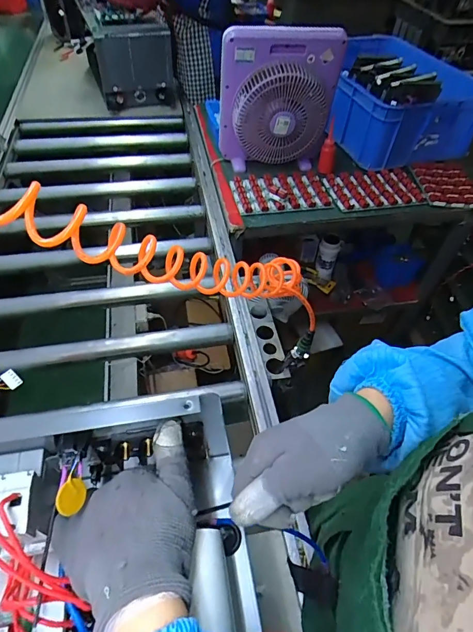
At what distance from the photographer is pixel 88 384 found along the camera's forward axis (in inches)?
59.06

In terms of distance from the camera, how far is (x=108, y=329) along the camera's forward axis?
3.505 ft

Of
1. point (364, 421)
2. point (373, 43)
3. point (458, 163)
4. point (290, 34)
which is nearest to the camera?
point (364, 421)

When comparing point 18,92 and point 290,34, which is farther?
point 18,92

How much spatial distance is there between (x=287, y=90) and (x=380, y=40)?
72.3 centimetres

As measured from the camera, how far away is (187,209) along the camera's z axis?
1090mm

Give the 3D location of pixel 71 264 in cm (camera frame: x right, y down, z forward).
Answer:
(-41.8, -13.2, 97.5)

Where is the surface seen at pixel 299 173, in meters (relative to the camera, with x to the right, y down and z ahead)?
(0.189, -0.424, 1.147)

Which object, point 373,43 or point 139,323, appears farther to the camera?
point 373,43

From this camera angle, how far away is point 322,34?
901 mm

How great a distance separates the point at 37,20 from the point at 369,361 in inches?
103.43

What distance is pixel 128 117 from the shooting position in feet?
4.63

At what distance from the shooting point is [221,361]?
1277 mm

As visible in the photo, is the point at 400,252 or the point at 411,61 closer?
the point at 411,61

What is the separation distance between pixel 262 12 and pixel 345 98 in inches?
55.76

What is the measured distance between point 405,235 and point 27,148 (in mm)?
1385

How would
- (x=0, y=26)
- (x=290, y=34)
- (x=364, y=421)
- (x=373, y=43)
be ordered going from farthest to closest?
(x=0, y=26), (x=373, y=43), (x=290, y=34), (x=364, y=421)

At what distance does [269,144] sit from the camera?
1.08 metres

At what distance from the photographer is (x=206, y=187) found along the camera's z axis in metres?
1.14

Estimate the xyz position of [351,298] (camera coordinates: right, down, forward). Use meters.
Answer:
(0.401, -0.062, 1.340)

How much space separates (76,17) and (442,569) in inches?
82.90

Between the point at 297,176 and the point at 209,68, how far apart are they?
65.3 cm

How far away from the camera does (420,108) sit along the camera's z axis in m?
1.05
